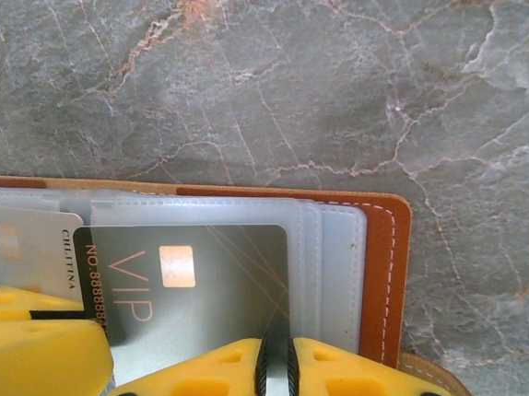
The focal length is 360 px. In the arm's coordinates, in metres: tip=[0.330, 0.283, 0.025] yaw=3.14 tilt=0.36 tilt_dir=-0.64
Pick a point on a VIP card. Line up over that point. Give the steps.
VIP card: at (201, 272)
Where the gripper would land: (278, 353)
Error right in the image ≈ -0.018 m
Error up in the image ≈ 0.023 m
Image right, in the arm's axes = (cos(yaw), sin(yaw)) = (cos(3.14), sin(3.14)) = (-1.000, 0.002)
Image up, in the arm's axes = (-sin(yaw), cos(yaw)) = (-0.002, -1.000)
Move = error right * image right + error up * image up = -0.018 * (-1.000, 0.002) + 0.023 * (-0.002, -1.000) = (0.018, -0.023) m
Target = tip + move = (0.330, 0.283) + (0.018, -0.023) = (0.348, 0.260) m
Distance to move = sqrt(0.018^2 + (-0.023)^2) = 0.029 m
Already lined up (within 0.02 m)? 0.029 >= 0.02, so no
